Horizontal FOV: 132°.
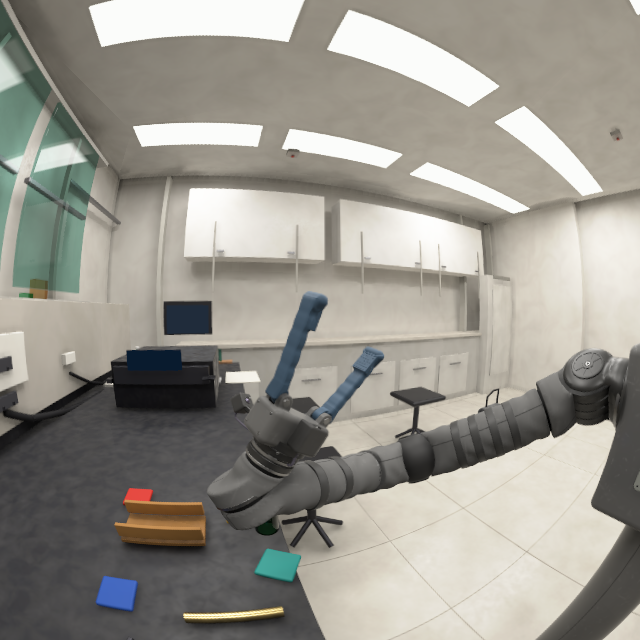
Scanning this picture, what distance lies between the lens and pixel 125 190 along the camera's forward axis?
2.65m

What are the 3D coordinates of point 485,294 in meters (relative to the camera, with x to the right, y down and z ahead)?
(2.586, -0.399, 3.815)

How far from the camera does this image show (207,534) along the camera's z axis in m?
0.42

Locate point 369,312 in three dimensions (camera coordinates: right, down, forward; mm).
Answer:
(674, -102, 3754)

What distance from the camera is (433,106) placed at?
1701 millimetres

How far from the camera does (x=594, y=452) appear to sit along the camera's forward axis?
5.003 feet

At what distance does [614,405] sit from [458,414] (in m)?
3.39

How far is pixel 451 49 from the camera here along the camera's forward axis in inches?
40.89

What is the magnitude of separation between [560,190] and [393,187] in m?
2.51

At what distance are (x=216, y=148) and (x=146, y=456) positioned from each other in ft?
9.39

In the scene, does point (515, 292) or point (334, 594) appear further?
point (515, 292)

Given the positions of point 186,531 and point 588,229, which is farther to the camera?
point 588,229

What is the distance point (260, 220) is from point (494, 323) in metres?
3.73

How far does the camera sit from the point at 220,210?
8.883 feet

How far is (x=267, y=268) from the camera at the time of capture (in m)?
3.30

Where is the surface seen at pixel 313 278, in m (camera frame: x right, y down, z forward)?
(-0.082, -0.523, 3.485)

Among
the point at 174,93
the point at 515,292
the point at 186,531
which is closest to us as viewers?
the point at 186,531

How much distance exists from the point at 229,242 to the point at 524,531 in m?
3.53

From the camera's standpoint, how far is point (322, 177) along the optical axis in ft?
10.71

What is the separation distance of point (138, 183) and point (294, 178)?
6.721 feet

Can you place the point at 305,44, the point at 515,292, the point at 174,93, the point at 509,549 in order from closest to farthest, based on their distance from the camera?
the point at 509,549 < the point at 305,44 < the point at 174,93 < the point at 515,292

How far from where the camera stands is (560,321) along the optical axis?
10.160 ft

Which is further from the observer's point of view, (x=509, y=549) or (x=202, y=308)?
(x=202, y=308)
